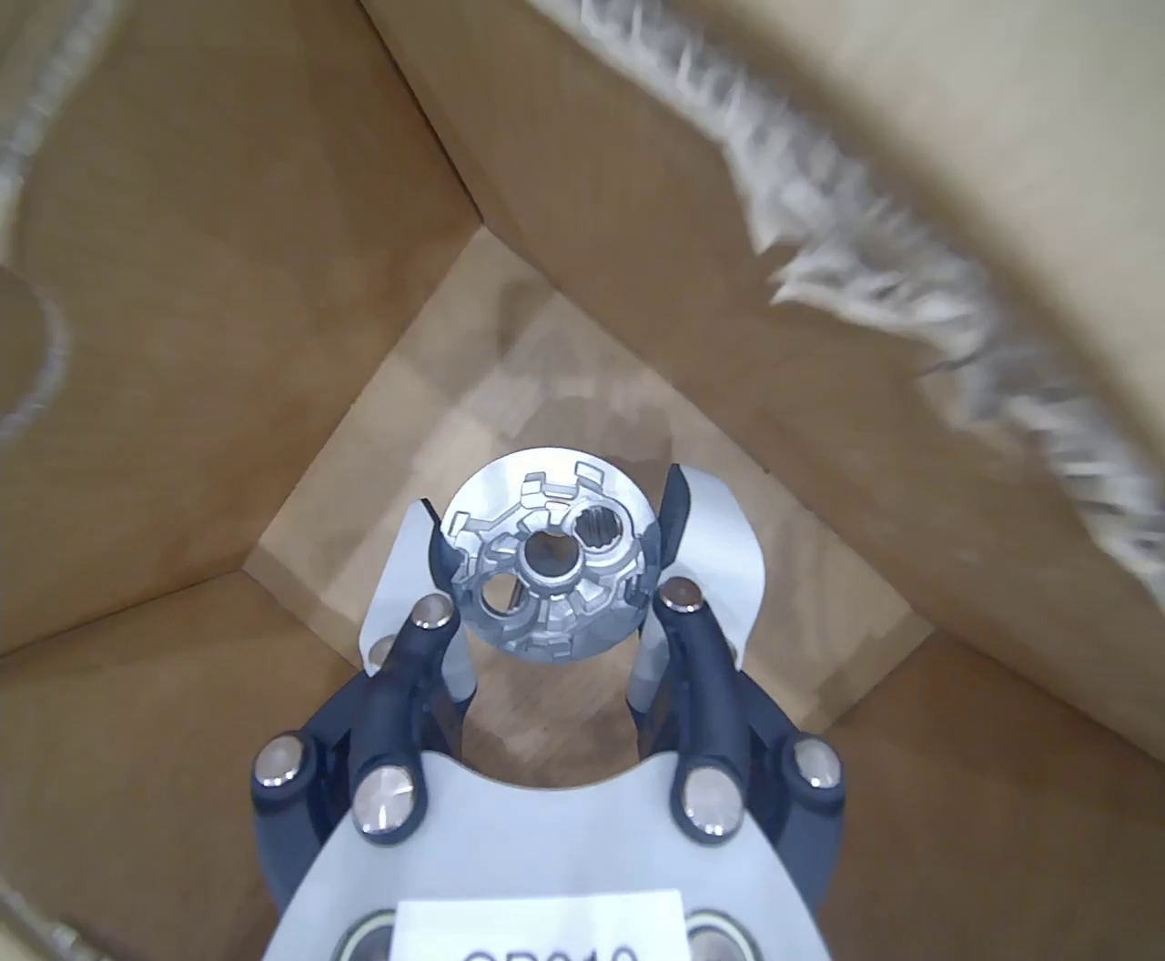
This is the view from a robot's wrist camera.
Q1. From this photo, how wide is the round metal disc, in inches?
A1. 1.9 in wide.

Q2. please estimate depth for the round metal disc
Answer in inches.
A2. 4.1 in, roughly.

